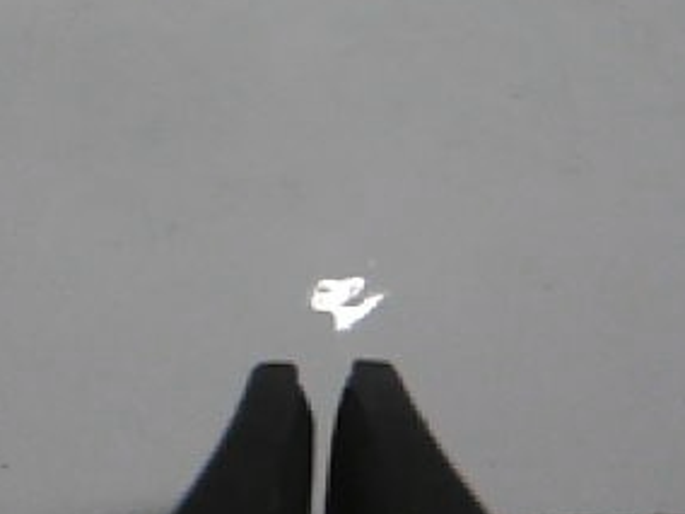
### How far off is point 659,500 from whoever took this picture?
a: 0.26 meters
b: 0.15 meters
b

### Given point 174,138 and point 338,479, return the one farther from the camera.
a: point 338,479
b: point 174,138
b

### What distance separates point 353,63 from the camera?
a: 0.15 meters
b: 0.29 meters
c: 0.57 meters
a

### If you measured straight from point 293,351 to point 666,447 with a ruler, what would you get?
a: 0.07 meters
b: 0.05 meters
b

